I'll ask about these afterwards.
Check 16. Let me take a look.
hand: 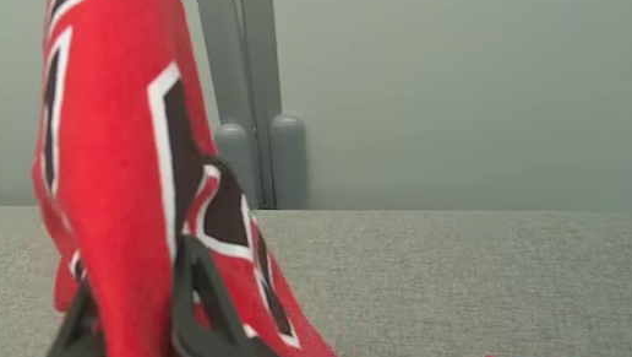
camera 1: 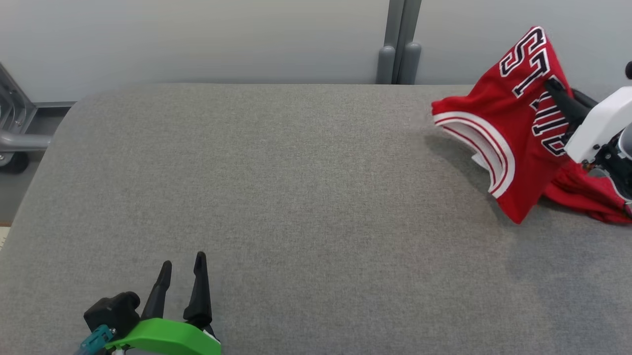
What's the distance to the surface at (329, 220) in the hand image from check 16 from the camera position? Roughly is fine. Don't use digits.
forty centimetres
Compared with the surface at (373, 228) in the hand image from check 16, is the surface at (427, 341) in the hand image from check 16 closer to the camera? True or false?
true
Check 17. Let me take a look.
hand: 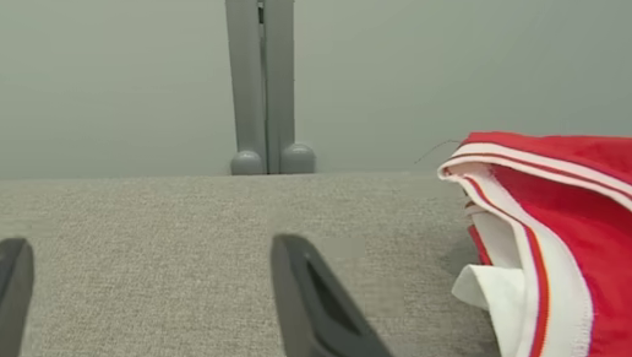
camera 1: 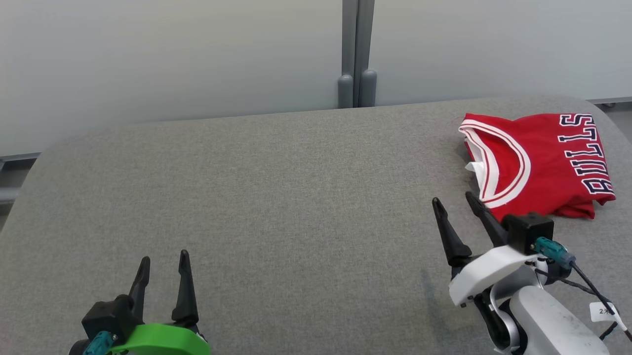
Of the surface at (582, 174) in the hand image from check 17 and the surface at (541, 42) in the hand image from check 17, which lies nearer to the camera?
the surface at (582, 174) in the hand image from check 17
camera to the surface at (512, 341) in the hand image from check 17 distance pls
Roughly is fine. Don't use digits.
twenty-four centimetres
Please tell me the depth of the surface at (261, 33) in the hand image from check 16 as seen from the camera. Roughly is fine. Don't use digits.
fifty-six centimetres
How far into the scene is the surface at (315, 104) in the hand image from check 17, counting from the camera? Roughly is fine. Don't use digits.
sixty-seven centimetres
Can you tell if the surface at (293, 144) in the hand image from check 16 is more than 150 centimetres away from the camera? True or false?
false
